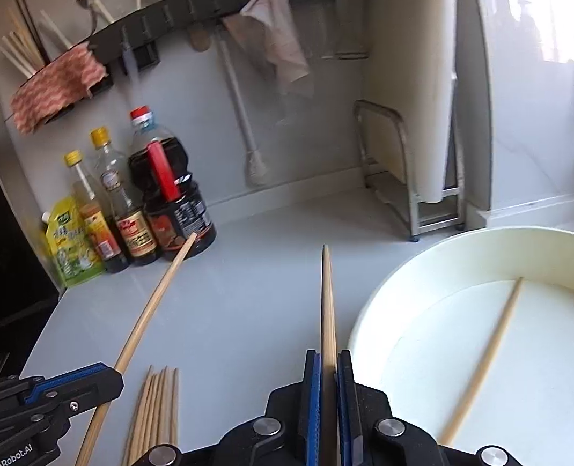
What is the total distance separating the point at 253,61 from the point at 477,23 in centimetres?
33.3

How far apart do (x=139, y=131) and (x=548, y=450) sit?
1.987ft

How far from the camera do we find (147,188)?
0.49 m

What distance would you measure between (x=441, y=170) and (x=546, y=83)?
0.19 metres

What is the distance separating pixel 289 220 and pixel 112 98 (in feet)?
1.31

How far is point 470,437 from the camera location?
0.512 ft

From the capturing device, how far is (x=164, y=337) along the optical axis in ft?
1.23

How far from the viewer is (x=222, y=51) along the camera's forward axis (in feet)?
1.59

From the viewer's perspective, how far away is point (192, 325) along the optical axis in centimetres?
37.9

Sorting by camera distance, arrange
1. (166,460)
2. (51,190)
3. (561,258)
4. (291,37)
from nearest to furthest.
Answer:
(166,460) < (561,258) < (291,37) < (51,190)

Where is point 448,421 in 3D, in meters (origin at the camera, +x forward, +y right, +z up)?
(0.173, 0.106, -0.123)

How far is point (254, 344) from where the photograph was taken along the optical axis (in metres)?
0.33

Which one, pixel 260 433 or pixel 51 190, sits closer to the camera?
pixel 260 433

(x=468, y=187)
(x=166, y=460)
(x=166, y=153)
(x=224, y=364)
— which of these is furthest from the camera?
(x=166, y=153)

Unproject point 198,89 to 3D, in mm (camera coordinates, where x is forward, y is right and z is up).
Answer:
(512, -154, 248)

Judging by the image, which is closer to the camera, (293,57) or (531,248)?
(531,248)

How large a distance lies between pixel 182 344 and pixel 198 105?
0.39 metres

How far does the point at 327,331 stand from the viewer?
0.14 meters

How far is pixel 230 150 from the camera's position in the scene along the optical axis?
56.7 cm

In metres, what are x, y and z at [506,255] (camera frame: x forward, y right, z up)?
(0.257, 0.203, -0.014)

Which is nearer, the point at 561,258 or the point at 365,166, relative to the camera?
the point at 561,258

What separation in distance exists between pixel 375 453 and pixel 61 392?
151 millimetres

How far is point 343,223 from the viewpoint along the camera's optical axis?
495mm
